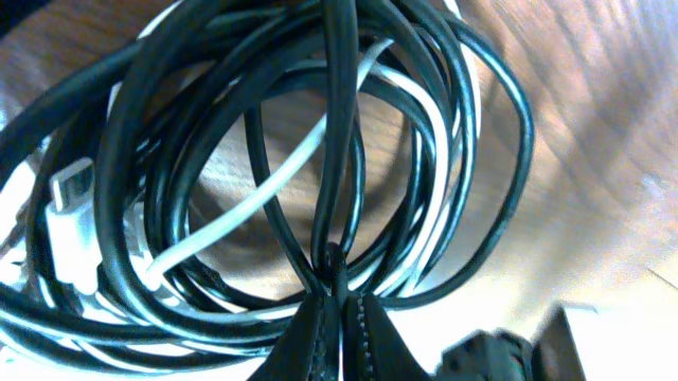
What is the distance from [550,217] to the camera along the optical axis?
0.252m

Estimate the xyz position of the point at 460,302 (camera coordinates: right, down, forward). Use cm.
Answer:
(9.1, 8.5, 26.2)

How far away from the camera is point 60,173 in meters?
0.071

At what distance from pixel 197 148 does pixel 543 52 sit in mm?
140

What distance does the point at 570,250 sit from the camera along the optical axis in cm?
32.6

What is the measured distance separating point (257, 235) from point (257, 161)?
0.037m

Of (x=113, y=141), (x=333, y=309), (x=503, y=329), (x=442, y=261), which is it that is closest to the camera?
(x=113, y=141)

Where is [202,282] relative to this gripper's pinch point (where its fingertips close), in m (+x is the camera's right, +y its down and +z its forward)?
(-0.041, -0.006, 0.009)

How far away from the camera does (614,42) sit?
0.530 ft

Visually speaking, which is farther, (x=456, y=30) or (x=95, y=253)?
(x=456, y=30)

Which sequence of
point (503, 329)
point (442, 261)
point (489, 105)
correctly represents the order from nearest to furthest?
point (489, 105) < point (442, 261) < point (503, 329)

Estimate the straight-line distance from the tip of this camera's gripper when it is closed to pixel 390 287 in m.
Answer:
0.047

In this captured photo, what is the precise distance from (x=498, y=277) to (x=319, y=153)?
0.221 meters

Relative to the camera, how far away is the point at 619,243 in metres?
0.412

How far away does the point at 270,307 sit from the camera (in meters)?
0.119

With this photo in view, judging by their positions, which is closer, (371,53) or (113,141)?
(113,141)

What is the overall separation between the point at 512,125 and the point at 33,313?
18.0 cm

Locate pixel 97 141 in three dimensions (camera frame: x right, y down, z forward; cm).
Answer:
(-5.3, -1.1, 7.4)

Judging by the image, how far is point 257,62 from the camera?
0.077 meters

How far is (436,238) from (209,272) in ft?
0.278

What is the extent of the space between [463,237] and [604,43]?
116mm

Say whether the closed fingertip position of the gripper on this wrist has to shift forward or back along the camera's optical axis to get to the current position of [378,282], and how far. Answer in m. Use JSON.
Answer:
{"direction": "forward", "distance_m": 0.039}

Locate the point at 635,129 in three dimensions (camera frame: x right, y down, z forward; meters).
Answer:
(0.201, -0.042, 0.234)

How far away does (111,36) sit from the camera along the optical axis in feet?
0.234

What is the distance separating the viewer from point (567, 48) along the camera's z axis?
0.481ft

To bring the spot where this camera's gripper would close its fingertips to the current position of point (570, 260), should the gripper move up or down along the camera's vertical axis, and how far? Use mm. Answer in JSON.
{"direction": "down", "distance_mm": 38}

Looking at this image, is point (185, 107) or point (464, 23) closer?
point (185, 107)
